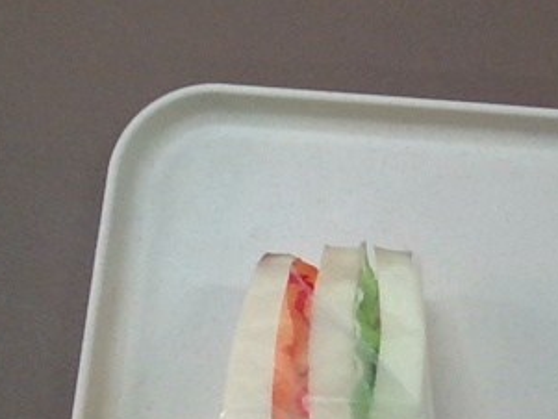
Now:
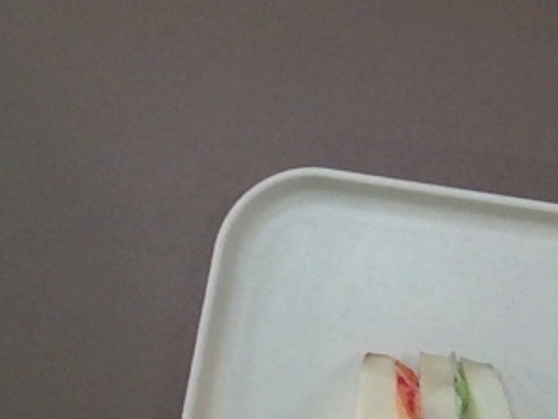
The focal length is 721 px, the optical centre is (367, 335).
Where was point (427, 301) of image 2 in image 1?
[337, 214]
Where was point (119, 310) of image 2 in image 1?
[9, 253]
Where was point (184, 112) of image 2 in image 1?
[69, 47]
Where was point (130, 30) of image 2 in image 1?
out of view
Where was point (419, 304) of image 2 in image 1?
[330, 218]
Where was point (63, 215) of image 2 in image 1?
out of view
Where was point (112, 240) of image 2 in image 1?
out of view
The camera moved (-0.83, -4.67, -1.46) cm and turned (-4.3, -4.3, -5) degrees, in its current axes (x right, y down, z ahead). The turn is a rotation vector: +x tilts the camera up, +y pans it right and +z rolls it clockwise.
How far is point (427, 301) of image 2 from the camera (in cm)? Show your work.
Same point in image 1: (337, 214)
Lens distortion: small
Without the rotation = (337, 214) rotated by (4.3, 4.3, 5) degrees = (404, 158)
Shift in y = 158 - 301 = -143 px
Pixels from centre = 158 - 335 = -177 px
Depth = (focal length × move down - pixels from centre × move ahead) / shift = (721 × (-4.67) - (-177) × (-1.46)) / (-143) = (-3367.07 - 258.42) / (-143) = -3625.49 / (-143) = 25.4 cm
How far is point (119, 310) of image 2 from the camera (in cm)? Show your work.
Same point in image 1: (9, 253)
Lens distortion: small
Without the rotation = (9, 253) rotated by (4.3, 4.3, 5) degrees = (81, 173)
Shift in y = 173 - 310 = -137 px
Pixels from centre = 173 - 335 = -162 px
Depth = (focal length × move down - pixels from centre × move ahead) / shift = (721 × (-4.67) - (-162) × (-1.46)) / (-137) = (-3367.07 - 236.52) / (-137) = -3603.59 / (-137) = 26.3 cm
